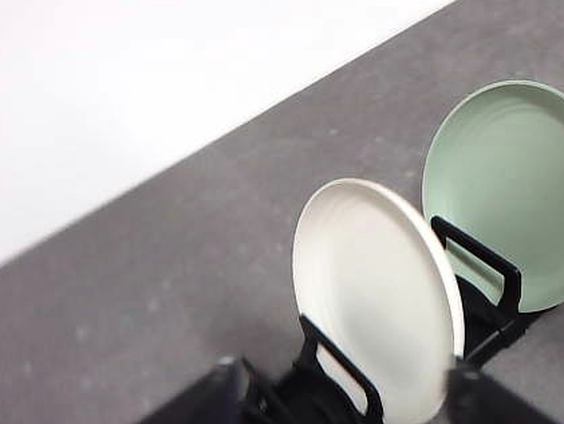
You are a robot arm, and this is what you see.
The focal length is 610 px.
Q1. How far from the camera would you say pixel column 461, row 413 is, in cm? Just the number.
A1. 9.7

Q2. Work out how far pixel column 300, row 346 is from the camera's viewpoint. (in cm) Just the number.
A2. 59.3

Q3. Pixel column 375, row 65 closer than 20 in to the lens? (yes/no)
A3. No.

